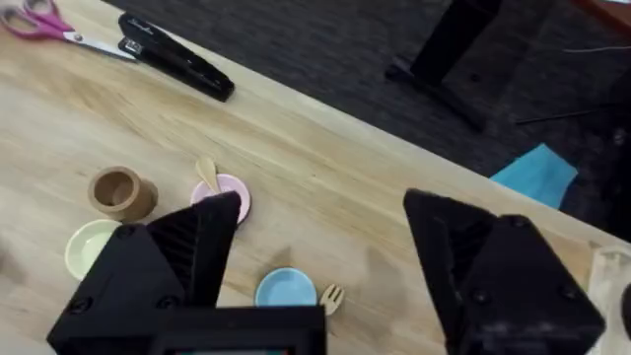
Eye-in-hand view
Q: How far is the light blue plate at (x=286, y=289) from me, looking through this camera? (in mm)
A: ~477 mm.
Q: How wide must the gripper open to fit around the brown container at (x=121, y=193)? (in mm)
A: ~77 mm.
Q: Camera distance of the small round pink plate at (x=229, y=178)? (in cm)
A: ~51.2 cm.
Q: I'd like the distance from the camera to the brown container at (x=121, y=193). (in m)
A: ~0.460 m.
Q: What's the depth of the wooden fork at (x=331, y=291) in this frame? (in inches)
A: ~19.2 in.
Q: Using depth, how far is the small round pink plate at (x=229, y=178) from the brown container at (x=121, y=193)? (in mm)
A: ~136 mm.
